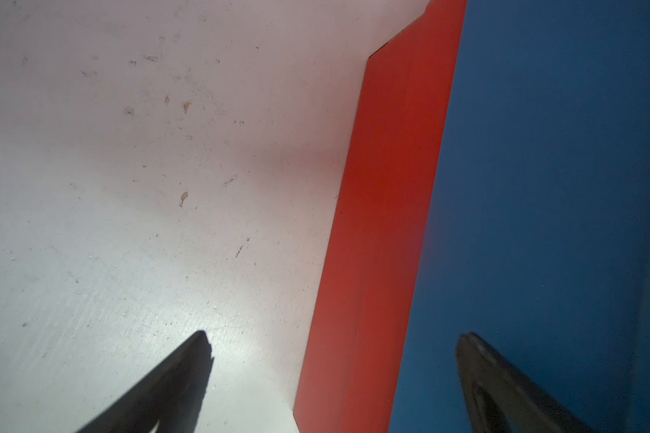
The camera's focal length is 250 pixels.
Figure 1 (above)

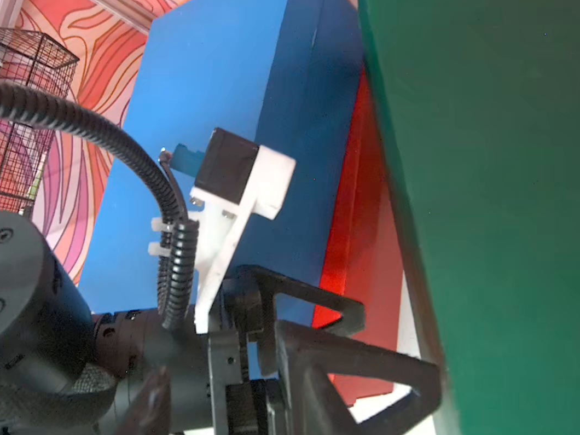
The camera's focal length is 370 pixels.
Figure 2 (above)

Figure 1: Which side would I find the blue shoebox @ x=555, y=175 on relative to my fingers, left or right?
right

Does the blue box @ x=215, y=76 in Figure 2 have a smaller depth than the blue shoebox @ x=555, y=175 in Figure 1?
Nope

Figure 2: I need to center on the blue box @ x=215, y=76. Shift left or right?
left

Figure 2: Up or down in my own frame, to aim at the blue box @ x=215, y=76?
up

